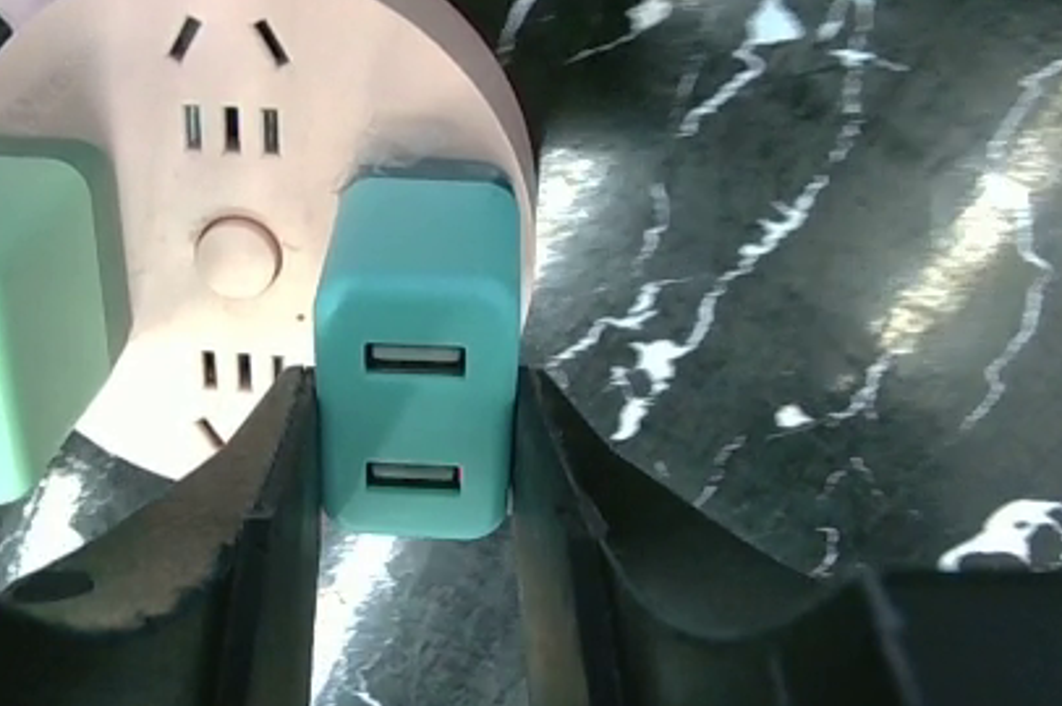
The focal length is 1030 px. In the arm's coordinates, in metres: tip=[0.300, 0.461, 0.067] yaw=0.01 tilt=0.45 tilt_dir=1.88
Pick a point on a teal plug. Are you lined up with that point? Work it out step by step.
Teal plug: pixel (417, 294)
Going straight down, the gripper lands at: (419, 392)
Gap right in the picture ≈ 0.002 m
Gap up in the picture ≈ 0.024 m
Picture right, in the arm's axes = (cos(yaw), sin(yaw)) = (cos(0.01), sin(0.01)) = (1.000, 0.010)
Picture up, in the arm's axes = (-sin(yaw), cos(yaw)) = (-0.010, 1.000)
Move = gap right × picture right + gap up × picture up = 0.002 × (1.000, 0.010) + 0.024 × (-0.010, 1.000) = (0.002, 0.024) m
Target = tip + move = (0.300, 0.461) + (0.002, 0.024) = (0.302, 0.485) m
Distance to move = √(0.002² + 0.024²) = 0.024 m
Lined up (within 0.02 m)? 0.024 ≥ 0.02, so no
